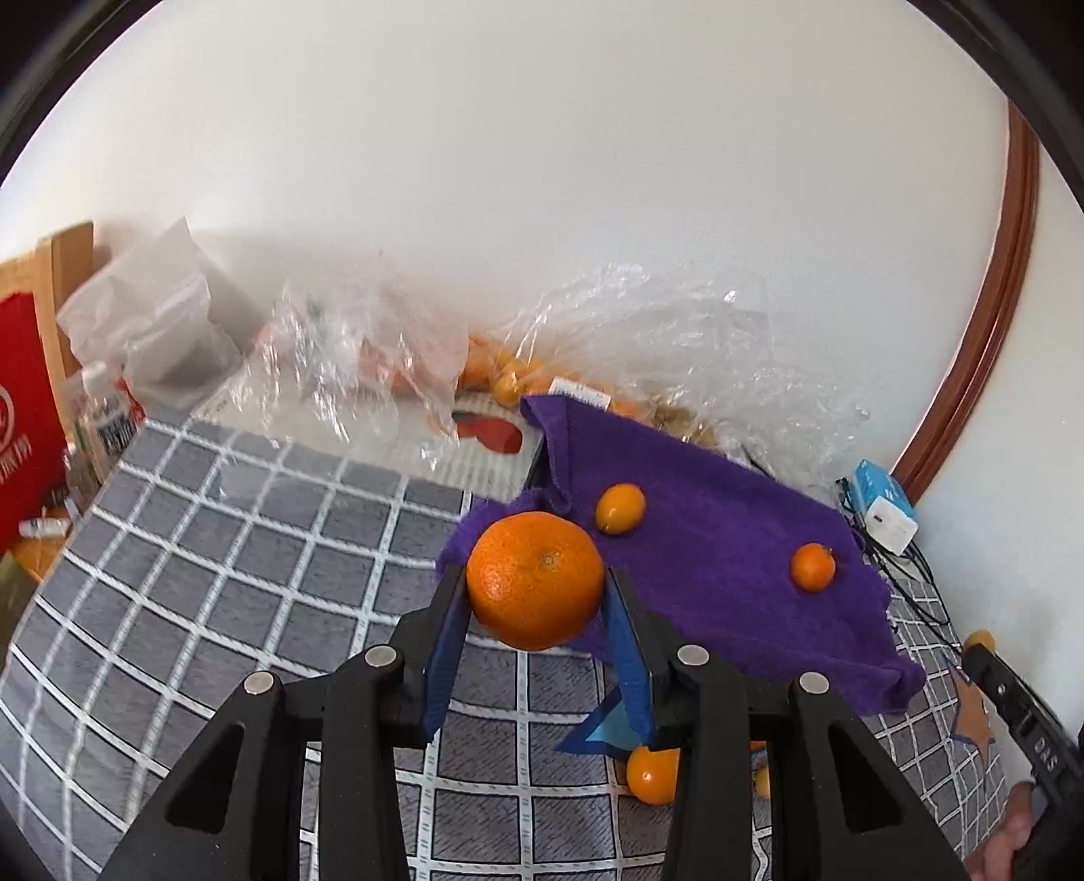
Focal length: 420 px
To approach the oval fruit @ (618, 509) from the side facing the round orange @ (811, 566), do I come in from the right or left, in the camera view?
right

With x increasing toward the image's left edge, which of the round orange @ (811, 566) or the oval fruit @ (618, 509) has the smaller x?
the round orange

